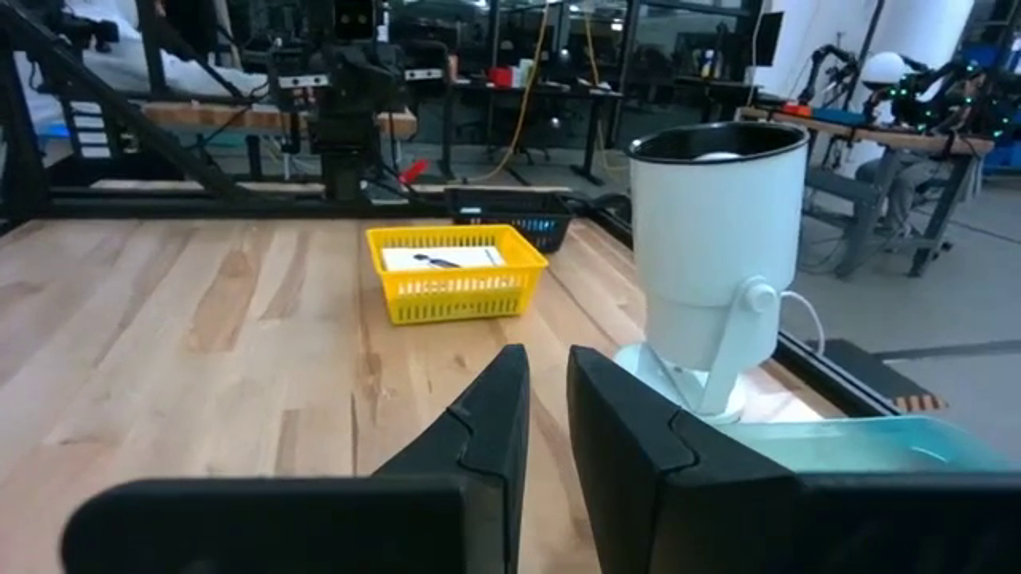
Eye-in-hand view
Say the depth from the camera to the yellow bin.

0.450 meters

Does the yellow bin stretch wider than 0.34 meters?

no

